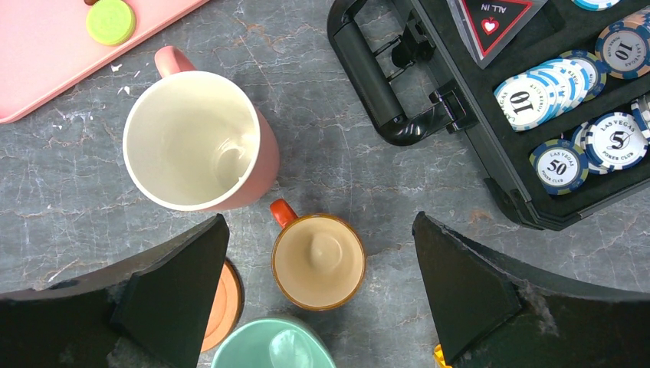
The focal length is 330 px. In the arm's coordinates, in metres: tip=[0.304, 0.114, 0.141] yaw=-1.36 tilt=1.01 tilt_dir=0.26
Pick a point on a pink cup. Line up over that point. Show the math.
Pink cup: pixel (196, 142)
Spot straight below the gripper: (329, 223)
Error right in the picture ≈ -0.101 m
Error up in the picture ≈ 0.060 m
Picture right, in the arm's axes = (cos(yaw), sin(yaw)) = (cos(-1.36), sin(-1.36)) = (0.209, -0.978)
Picture up, in the arm's axes = (-sin(yaw), cos(yaw)) = (0.978, 0.209)
Move = error right * picture right + error up * picture up = -0.101 * (0.209, -0.978) + 0.060 * (0.978, 0.209) = (0.038, 0.111) m
Goal = tip + move = (0.304, 0.114) + (0.038, 0.111) = (0.342, 0.225) m
Length of the move = sqrt(0.038^2 + 0.111^2) = 0.117 m
Lined up before the move (within 0.02 m)? 0.117 >= 0.02, so no
